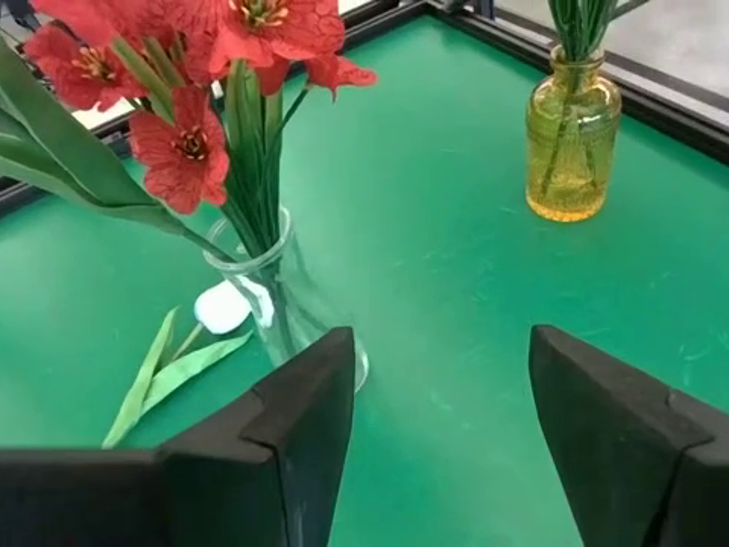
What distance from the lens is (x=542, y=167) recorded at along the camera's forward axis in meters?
0.368

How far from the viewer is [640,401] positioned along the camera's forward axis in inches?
2.65

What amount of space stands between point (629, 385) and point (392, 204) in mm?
388

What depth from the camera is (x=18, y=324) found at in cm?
46.7

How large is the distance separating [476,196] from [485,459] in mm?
232

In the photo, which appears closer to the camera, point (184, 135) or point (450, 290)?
point (184, 135)

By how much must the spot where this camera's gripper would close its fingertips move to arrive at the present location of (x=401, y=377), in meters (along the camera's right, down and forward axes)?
(0.010, 0.054, 0.230)

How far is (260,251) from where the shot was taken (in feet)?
0.696

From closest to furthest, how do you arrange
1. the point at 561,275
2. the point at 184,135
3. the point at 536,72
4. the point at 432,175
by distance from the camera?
the point at 184,135 → the point at 561,275 → the point at 432,175 → the point at 536,72

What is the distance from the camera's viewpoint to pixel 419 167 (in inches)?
18.75

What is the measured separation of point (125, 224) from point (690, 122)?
0.557 m

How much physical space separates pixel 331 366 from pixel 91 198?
0.133 metres

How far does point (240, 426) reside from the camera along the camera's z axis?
0.065 meters

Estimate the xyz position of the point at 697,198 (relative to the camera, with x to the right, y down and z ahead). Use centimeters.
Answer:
(26.7, -6.0, 37.7)

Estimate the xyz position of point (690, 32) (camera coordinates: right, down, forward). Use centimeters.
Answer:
(143.8, -106.2, 206.6)

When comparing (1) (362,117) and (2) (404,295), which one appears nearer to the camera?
(2) (404,295)

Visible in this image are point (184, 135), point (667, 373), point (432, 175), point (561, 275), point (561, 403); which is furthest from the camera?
point (432, 175)

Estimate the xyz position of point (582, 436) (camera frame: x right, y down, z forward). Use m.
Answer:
(0.036, 0.027, 0.080)

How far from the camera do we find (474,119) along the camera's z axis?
1.662 feet

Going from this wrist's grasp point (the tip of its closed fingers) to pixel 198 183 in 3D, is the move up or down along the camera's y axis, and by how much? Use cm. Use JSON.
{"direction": "up", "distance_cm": 4.5}

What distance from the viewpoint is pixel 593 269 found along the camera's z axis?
0.358 metres

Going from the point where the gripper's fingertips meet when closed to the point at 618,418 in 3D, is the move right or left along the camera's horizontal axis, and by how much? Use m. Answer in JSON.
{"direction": "right", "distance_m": 0.021}

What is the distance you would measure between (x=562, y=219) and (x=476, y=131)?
15.1cm

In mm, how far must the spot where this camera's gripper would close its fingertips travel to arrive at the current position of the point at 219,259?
131

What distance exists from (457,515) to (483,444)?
0.044 m

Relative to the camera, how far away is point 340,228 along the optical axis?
0.447 metres

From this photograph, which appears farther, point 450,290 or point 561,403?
point 450,290
